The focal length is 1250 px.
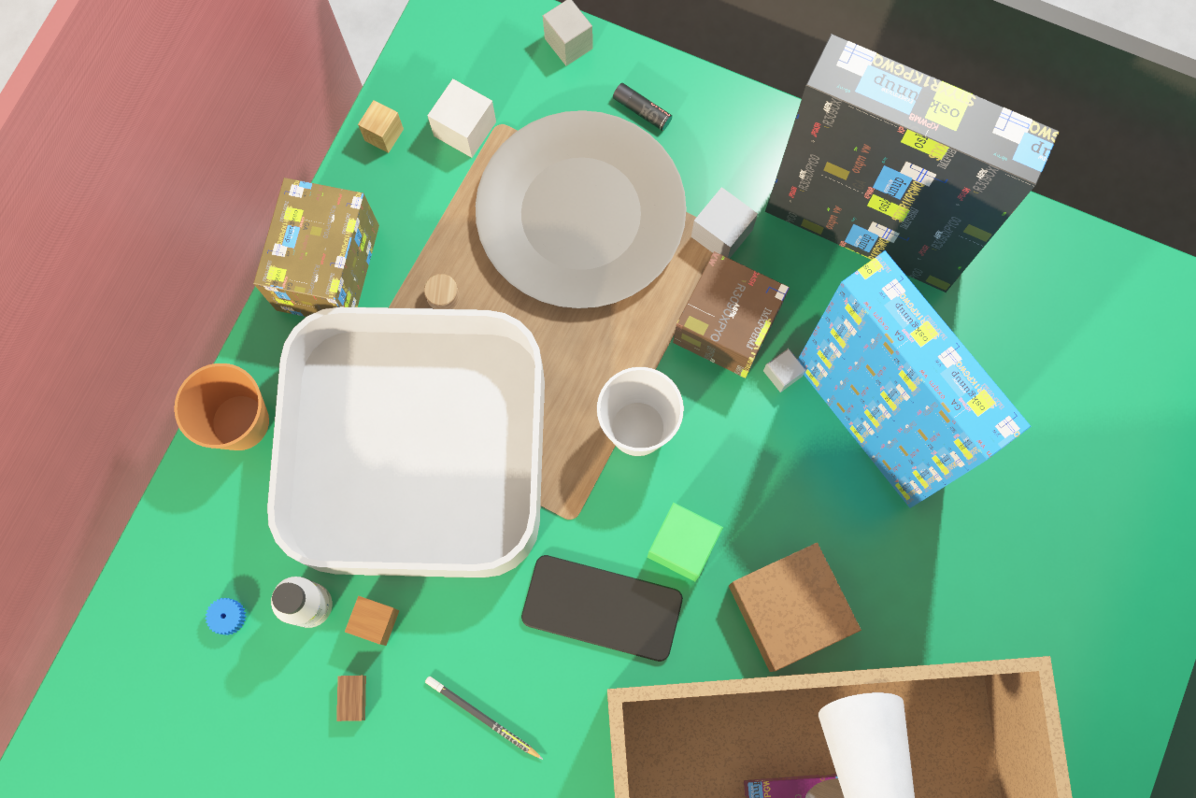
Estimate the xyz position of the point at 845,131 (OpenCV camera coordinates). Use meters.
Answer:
(0.230, -0.249, 1.157)

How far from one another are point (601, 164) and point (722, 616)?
0.520 m

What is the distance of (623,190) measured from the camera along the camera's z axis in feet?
4.610

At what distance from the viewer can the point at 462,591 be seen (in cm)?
130.8

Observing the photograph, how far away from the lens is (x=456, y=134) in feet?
4.529

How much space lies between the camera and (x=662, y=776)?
1260mm

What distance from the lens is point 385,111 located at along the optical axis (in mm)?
1391

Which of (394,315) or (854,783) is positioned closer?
(854,783)

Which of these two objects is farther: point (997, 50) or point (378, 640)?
point (997, 50)

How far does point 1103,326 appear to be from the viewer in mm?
1371

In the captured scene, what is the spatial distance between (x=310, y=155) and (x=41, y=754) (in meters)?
0.999

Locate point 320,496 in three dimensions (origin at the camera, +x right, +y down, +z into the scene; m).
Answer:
(-0.296, 0.104, 1.327)

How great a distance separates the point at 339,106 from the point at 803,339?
951 mm

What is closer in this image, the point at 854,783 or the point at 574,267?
the point at 854,783

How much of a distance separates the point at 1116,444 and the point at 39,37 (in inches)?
46.61

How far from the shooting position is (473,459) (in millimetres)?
1335

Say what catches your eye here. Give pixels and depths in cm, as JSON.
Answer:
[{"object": "block", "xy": [568, 32], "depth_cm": 140.1}, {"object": "bottle", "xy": [301, 602], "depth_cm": 121.2}]

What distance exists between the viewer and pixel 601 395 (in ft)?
4.128
